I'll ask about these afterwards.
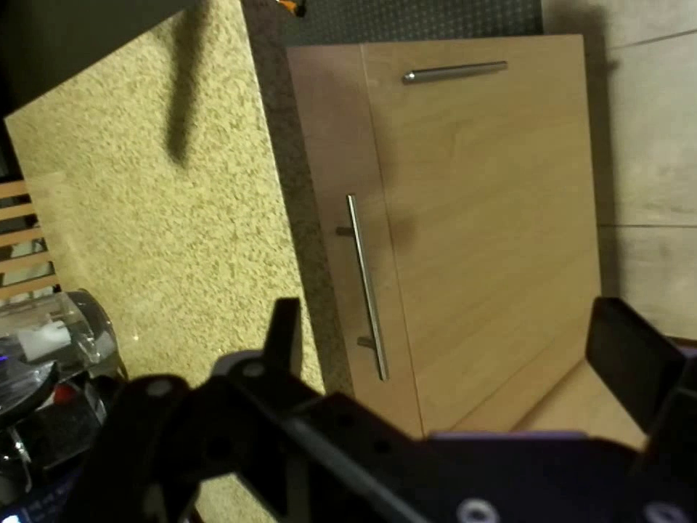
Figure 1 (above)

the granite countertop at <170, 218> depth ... 64.6 cm
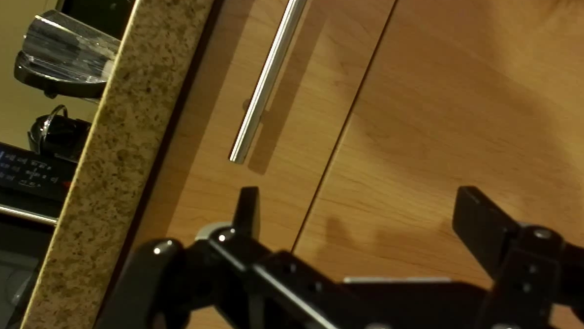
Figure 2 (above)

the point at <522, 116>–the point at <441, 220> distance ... 12.6 cm
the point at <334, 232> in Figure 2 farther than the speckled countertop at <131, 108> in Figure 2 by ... 9.1 cm
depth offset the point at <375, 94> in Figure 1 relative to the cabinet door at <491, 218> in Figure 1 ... -18.0 cm
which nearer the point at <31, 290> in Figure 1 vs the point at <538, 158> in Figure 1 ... the point at <538, 158> in Figure 1
